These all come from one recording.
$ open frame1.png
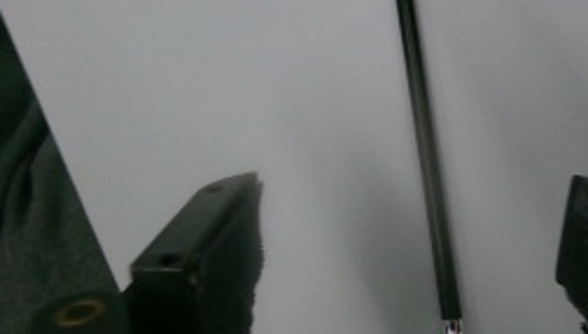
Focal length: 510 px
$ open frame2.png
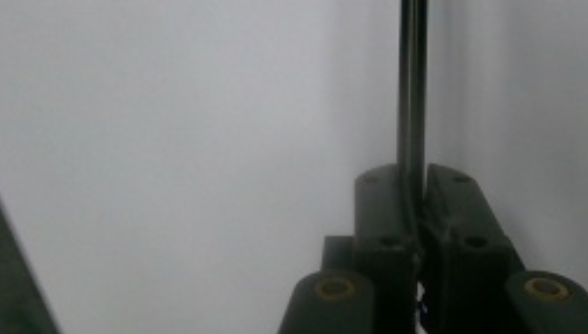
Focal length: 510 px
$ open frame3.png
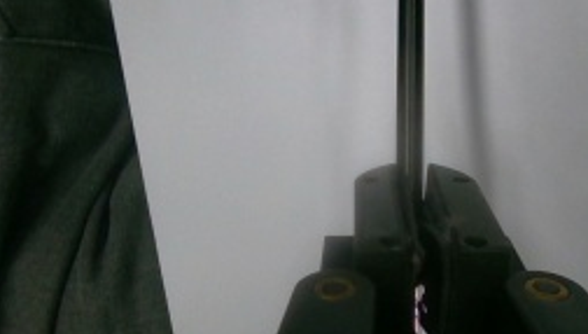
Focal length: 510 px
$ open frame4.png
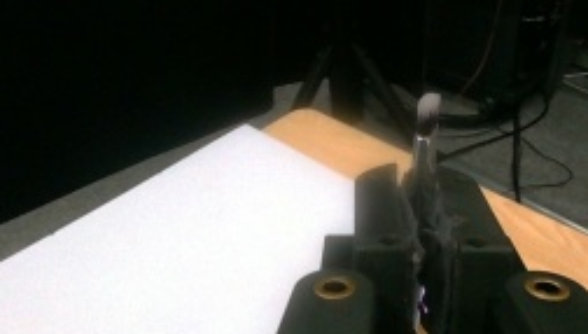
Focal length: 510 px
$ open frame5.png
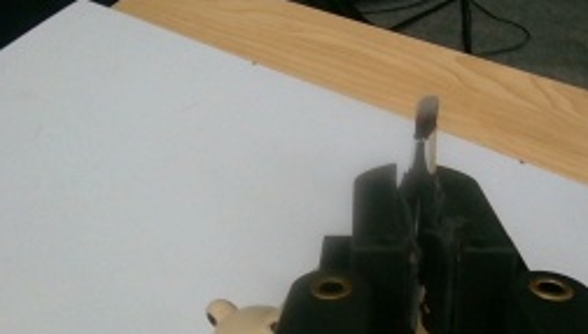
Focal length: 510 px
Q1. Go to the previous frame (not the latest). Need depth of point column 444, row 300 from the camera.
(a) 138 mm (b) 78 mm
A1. b

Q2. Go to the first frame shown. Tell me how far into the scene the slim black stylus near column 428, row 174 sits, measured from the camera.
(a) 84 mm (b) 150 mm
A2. b

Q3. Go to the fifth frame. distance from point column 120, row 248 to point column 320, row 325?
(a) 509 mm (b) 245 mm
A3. b

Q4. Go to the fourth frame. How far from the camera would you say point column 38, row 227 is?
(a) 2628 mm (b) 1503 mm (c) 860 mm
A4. b

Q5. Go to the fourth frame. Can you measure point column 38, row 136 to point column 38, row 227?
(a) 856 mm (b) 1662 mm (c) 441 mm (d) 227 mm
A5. c

